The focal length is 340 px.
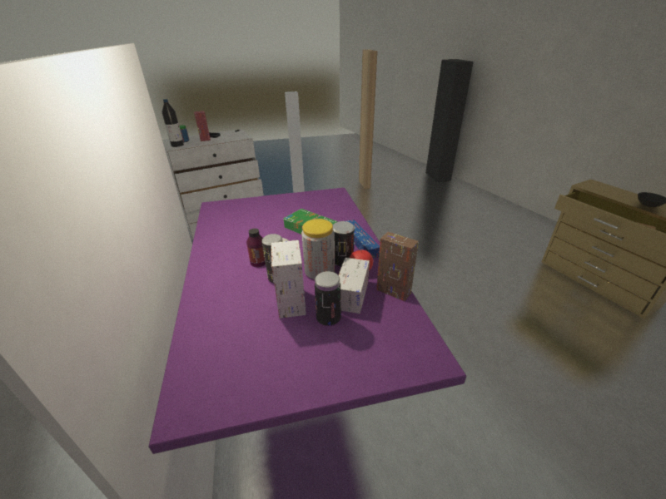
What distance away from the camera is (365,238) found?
1.070 meters

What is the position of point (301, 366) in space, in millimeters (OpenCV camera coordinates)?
(-66, 246, 715)

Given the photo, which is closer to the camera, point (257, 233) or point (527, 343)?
point (257, 233)

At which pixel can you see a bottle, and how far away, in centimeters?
(255, 248), 97.4 centimeters

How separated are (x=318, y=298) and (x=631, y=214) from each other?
2102 mm

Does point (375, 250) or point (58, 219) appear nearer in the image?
point (58, 219)

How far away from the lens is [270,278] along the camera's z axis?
0.933 meters

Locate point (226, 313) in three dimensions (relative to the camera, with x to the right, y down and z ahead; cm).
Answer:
(-26.5, 16.1, 84.8)

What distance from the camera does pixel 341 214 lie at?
1.286 m

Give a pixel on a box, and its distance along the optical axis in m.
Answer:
(365,240), 1.058 m

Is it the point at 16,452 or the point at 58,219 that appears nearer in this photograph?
the point at 58,219

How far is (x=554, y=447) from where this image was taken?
138.2 centimetres

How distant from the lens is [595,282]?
2.138 metres

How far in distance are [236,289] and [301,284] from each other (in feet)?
0.784

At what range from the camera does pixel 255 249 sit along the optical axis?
977mm

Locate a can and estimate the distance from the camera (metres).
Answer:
[343,241], 0.952 metres

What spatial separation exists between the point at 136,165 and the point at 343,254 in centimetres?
63.1

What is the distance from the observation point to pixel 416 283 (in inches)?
89.17

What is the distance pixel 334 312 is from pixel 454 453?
1.018 m

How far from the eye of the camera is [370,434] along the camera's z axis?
1.435 m

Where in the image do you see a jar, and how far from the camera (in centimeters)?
[318,247], 88.8 centimeters
